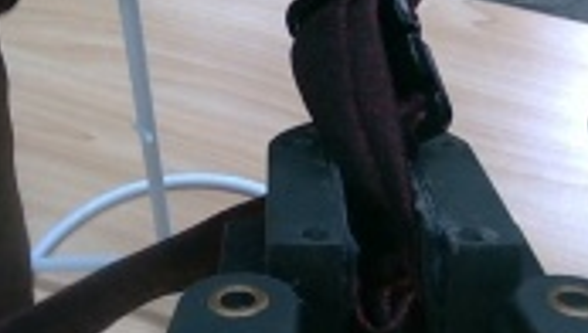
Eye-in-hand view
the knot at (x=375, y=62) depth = 3.6 inches.
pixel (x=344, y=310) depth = 3.2 inches.
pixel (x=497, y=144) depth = 13.9 inches.
